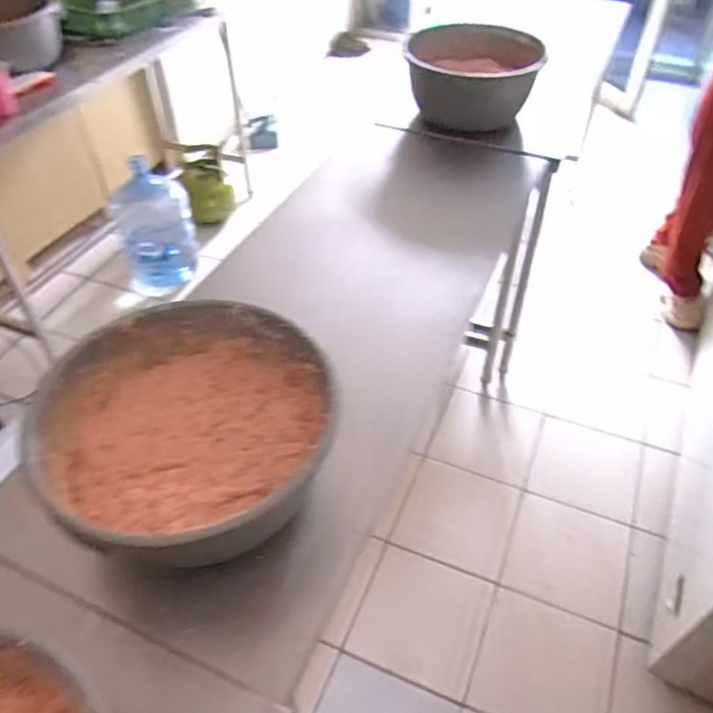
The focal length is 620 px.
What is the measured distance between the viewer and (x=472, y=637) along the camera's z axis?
4.917 ft

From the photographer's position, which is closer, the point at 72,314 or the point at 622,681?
the point at 622,681

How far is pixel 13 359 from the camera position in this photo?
6.992 feet

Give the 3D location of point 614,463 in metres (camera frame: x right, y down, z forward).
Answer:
(0.781, 0.324, 1.881)

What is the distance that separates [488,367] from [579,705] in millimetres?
965

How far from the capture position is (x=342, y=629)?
1.526 m

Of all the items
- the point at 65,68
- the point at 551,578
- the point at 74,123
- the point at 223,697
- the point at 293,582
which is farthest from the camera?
the point at 74,123

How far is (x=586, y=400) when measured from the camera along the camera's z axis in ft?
7.434

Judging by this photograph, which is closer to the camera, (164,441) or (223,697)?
(223,697)

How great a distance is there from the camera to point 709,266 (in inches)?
89.63

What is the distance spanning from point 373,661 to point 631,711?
1.890 feet

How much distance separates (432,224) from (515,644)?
39.66 inches

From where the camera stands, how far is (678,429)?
1826 mm

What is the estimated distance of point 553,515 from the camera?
166.1 cm

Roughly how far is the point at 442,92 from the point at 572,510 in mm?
1121

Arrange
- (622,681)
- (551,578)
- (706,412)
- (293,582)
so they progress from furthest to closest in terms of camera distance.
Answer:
(706,412)
(551,578)
(622,681)
(293,582)

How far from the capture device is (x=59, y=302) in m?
2.433

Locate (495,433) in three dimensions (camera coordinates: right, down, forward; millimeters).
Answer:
(423, 233, 1897)

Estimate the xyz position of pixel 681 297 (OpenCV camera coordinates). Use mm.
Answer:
(1058, -191, 2023)

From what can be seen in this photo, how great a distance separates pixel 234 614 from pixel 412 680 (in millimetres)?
852

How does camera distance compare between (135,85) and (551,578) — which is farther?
(135,85)

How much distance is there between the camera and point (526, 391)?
2.526m

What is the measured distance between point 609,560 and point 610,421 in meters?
0.590
